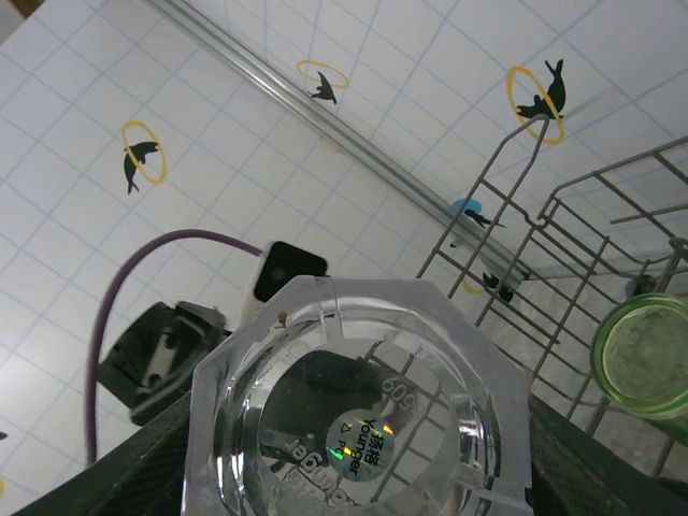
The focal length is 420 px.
Query: Which is at a greater distance from the camera, the spot at (500, 118) or the spot at (172, 382)?
Result: the spot at (500, 118)
Query: How far into the scene is the spot at (613, 284), counting from the camera, in cm?
Result: roughly 53.7cm
Query: Estimate the distance from the camera to the spot at (555, 176). [cm]
Result: roughly 53.2cm
Query: Checking: how far is the spot at (63, 359) from my camera right now, in cm?
Result: roughly 65.7cm
Query: Tell me which of the spot at (115, 453) and the spot at (243, 26) sits nearer to the lens.
Result: the spot at (115, 453)
Query: what's the real distance the spot at (243, 26) to the spot at (63, 359)
[cm]
Result: roughly 60.5cm
Query: I need the actual distance from the spot at (172, 382) to the spot at (555, 176), not the on-screen one. [cm]
Result: roughly 51.1cm
